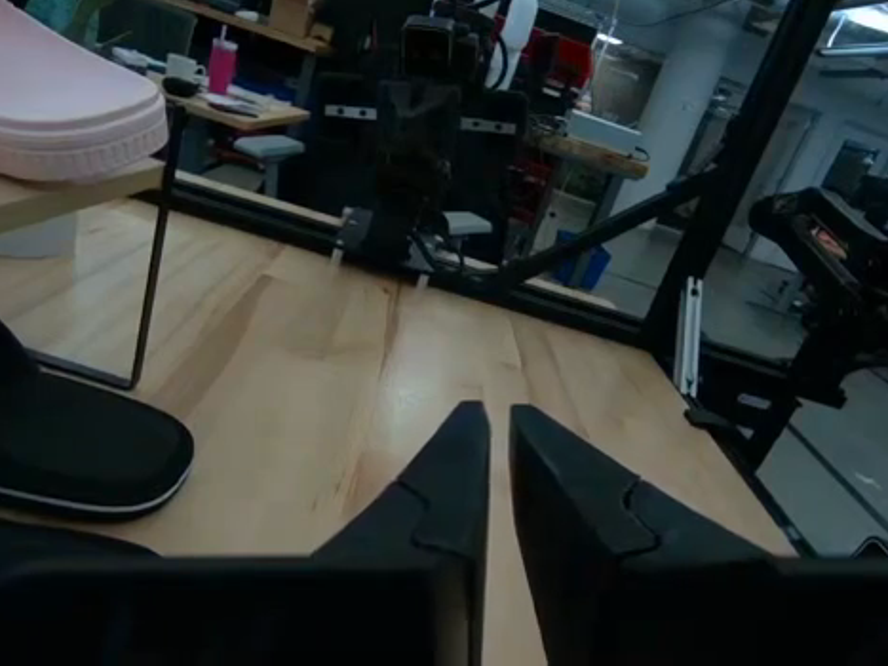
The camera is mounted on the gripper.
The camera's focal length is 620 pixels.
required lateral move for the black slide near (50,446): left
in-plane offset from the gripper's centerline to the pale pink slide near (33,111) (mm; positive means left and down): 172, -54
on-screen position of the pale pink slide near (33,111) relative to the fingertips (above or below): above
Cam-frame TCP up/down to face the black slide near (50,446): down
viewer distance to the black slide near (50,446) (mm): 301
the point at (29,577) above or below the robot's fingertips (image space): below
